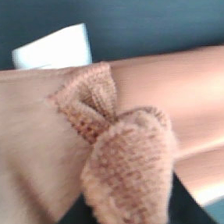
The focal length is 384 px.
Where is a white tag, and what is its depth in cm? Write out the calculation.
Location: (53, 47)
Endpoints: (13, 58), (89, 43)
Span in the image = sqrt((89 - 13)^2 + (58 - 43)^2) = 77 px
Actual span ≈ 4.2 cm
Depth = focal length * actual span / span in the image = 384 * 4.2 / 77 = 20.9 cm
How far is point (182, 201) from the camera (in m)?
0.088
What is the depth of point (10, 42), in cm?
20.6
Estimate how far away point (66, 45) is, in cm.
21.6
